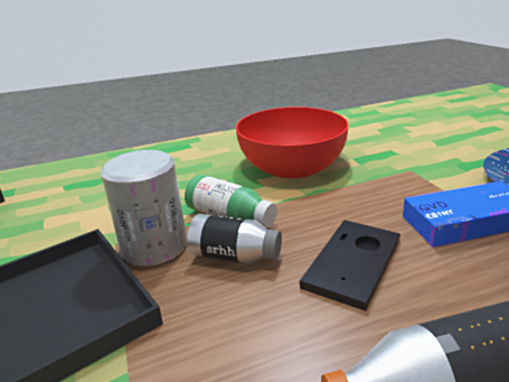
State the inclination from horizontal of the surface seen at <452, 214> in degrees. Approximately 0 degrees
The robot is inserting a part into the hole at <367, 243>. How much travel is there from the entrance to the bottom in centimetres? Approximately 0.8 cm
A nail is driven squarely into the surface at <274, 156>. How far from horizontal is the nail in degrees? Approximately 9 degrees
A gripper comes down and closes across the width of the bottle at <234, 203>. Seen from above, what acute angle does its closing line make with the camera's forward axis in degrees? Approximately 36 degrees
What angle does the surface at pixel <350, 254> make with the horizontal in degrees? Approximately 0 degrees
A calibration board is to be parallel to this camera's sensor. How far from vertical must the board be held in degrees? Approximately 29 degrees
